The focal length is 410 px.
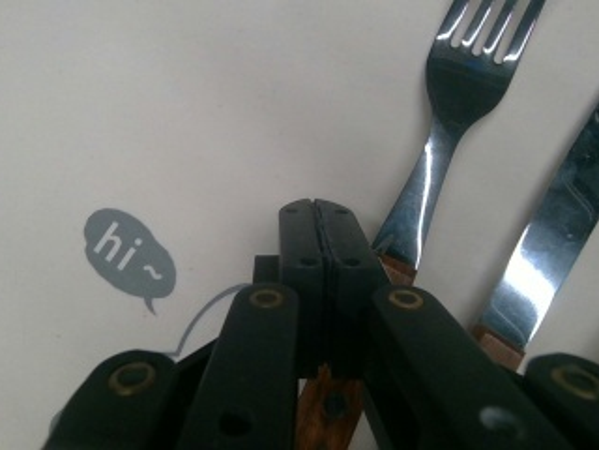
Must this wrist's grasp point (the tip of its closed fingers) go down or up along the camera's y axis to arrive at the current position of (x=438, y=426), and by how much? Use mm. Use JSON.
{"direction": "down", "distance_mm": 18}

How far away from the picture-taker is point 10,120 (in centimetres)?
11.9

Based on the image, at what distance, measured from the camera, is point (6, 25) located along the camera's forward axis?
0.407ft

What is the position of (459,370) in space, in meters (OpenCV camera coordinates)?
(0.021, 0.020, 0.056)

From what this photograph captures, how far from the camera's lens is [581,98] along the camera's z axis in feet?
0.38

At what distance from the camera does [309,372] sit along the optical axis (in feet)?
0.26

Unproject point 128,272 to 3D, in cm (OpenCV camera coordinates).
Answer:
(-4.8, 1.3, 11.1)

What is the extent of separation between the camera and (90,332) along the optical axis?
4.28 inches

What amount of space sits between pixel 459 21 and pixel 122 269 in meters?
0.12

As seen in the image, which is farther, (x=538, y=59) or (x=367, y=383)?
(x=538, y=59)

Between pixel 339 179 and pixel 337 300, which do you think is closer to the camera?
pixel 337 300

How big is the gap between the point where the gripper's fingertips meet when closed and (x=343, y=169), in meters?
0.02

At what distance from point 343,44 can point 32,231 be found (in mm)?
106

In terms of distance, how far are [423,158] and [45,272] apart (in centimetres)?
11.1

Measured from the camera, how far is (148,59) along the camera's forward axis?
0.12 m

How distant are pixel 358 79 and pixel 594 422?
0.10 metres

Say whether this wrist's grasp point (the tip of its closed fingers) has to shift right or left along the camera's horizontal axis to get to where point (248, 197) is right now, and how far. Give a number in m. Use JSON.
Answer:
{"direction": "left", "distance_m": 0.018}

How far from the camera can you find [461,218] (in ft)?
0.37

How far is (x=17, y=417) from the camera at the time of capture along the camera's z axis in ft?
0.35

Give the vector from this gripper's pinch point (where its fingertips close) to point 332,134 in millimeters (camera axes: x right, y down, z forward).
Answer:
(6, -32, 4)

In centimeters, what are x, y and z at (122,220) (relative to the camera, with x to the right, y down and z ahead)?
(-5.1, -0.1, 11.4)

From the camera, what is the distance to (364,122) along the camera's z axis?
4.59 inches

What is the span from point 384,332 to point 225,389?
0.091 ft

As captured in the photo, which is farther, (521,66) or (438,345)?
(521,66)
